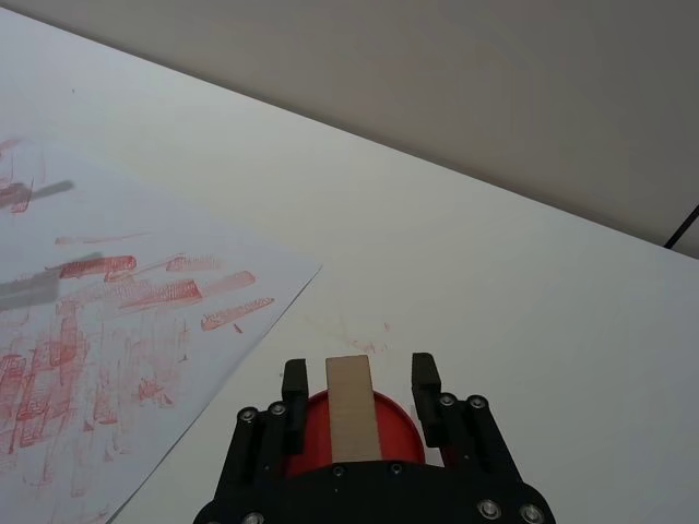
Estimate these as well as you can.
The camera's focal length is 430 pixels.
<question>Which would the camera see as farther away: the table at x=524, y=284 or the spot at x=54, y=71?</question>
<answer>spot at x=54, y=71</answer>
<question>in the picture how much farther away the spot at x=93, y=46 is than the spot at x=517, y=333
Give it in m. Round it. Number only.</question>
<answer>0.20</answer>
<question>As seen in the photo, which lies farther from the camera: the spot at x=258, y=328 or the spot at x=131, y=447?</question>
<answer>spot at x=258, y=328</answer>
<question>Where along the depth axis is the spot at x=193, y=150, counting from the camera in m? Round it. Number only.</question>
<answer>0.35</answer>
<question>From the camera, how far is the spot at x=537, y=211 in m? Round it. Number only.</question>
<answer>0.32</answer>
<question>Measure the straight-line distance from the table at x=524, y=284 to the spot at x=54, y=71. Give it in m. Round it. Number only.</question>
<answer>0.47</answer>
